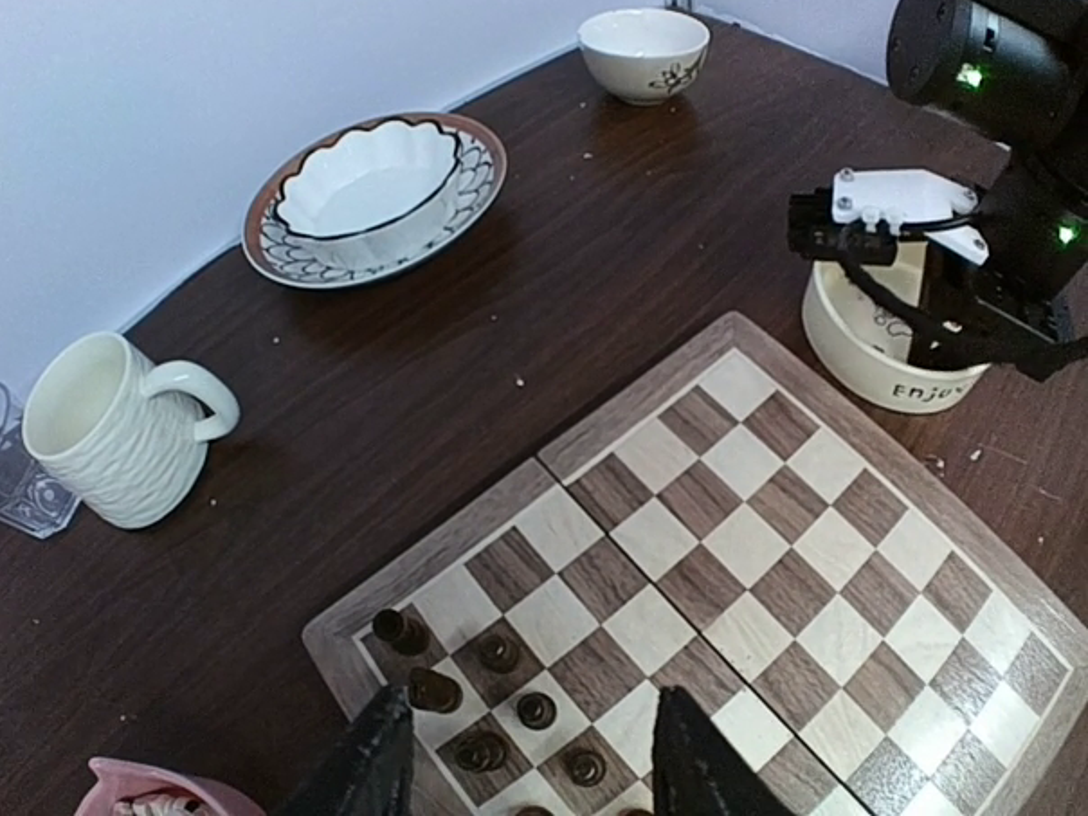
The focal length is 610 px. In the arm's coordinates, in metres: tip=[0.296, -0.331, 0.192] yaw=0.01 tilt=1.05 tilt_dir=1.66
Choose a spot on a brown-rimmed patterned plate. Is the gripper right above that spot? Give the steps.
Brown-rimmed patterned plate: pixel (278, 256)
Going straight down, the gripper lands at: (580, 750)
Error right in the picture ≈ -0.207 m
Error up in the picture ≈ 0.309 m
Picture right, in the arm's axes = (cos(yaw), sin(yaw)) = (cos(0.01), sin(0.01)) = (1.000, 0.010)
Picture up, in the arm's axes = (-sin(yaw), cos(yaw)) = (-0.010, 1.000)
Move = error right × picture right + error up × picture up = -0.207 × (1.000, 0.010) + 0.309 × (-0.010, 1.000) = (-0.210, 0.307) m
New position = tip + move = (0.296, -0.331) + (-0.210, 0.307) = (0.086, -0.024) m
Length of the move = √((-0.210)² + 0.307²) = 0.372 m
Lined up (within 0.02 m)? 0.372 ≥ 0.02, so no
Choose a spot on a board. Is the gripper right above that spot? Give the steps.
Board: pixel (725, 537)
Going straight down, the gripper lands at: (580, 750)
Error right in the picture ≈ 0.067 m
Error up in the picture ≈ 0.090 m
Picture right, in the arm's axes = (cos(yaw), sin(yaw)) = (cos(0.01), sin(0.01)) = (1.000, 0.010)
Picture up, in the arm's axes = (-sin(yaw), cos(yaw)) = (-0.010, 1.000)
Move = error right × picture right + error up × picture up = 0.067 × (1.000, 0.010) + 0.090 × (-0.010, 1.000) = (0.066, 0.091) m
New position = tip + move = (0.296, -0.331) + (0.066, 0.091) = (0.362, -0.240) m
Length of the move = √(0.066² + 0.091²) = 0.112 m
Lined up (within 0.02 m)? 0.112 ≥ 0.02, so no
